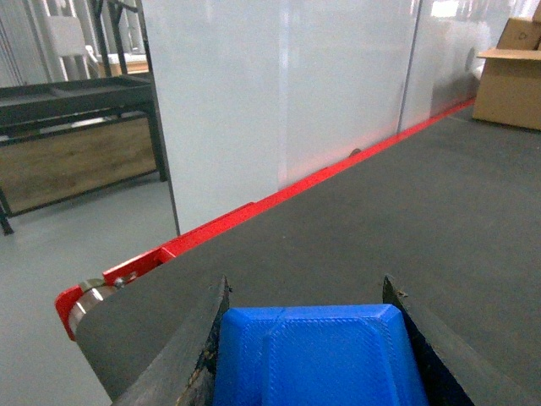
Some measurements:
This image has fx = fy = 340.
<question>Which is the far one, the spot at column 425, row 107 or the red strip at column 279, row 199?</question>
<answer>Probably the spot at column 425, row 107.</answer>
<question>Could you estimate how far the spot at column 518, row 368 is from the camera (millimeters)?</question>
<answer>It's about 381 millimeters away.</answer>
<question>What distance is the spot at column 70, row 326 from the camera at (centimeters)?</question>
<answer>Close to 49.6 centimeters.</answer>
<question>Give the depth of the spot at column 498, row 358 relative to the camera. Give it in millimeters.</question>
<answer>Roughly 392 millimeters from the viewpoint.</answer>
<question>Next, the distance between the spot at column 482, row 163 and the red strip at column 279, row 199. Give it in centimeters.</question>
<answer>The distance is about 59.8 centimeters.</answer>
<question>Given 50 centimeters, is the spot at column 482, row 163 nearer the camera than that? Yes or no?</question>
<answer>No.</answer>
